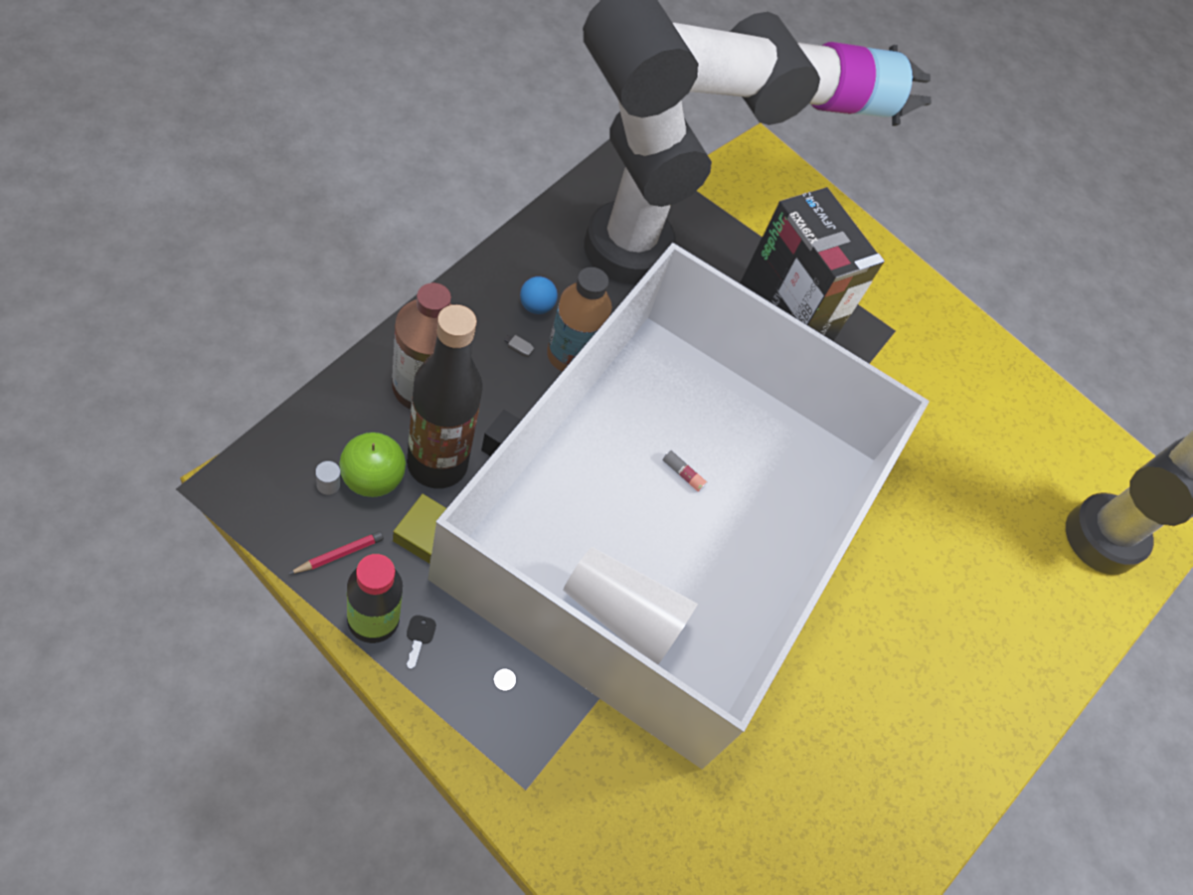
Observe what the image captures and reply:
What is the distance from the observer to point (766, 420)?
1159 millimetres

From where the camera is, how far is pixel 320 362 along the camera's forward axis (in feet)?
7.154

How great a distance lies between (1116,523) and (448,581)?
0.680 meters

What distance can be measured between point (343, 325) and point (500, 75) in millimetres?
870

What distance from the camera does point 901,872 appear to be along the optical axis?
94.5 cm

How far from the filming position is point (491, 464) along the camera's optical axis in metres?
0.933

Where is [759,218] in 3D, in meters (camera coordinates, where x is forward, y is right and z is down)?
(1.315, 0.197, -0.278)

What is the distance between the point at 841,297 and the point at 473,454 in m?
0.408

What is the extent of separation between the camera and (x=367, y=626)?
0.921 m

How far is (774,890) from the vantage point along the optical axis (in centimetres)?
91.6

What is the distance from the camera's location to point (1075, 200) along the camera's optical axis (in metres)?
2.886

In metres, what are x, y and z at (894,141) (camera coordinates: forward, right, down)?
(2.864, 0.787, -0.808)

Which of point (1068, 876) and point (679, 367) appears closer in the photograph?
point (679, 367)

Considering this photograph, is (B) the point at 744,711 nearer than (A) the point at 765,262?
Yes

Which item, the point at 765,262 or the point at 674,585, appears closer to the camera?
the point at 674,585

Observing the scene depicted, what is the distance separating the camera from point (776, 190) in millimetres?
1345

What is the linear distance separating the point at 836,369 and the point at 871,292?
236 millimetres
